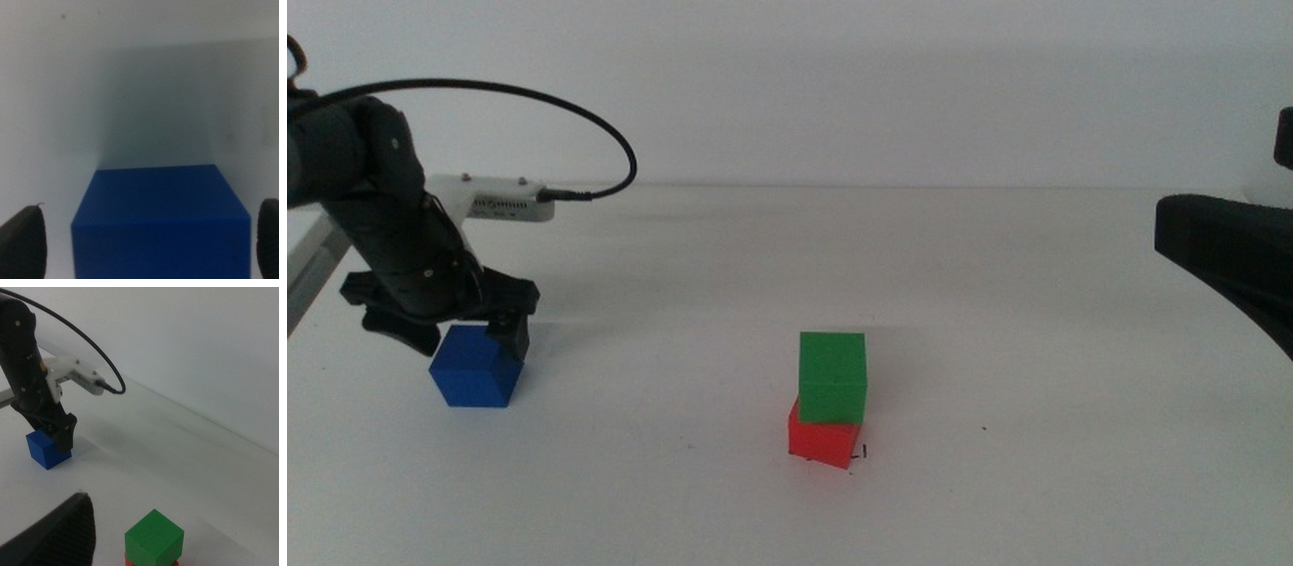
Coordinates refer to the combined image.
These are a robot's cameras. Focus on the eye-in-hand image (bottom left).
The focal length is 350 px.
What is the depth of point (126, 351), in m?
0.830
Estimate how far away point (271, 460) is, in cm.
65.5
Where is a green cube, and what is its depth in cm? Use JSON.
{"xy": [154, 536], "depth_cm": 40.2}
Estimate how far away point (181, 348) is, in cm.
70.8
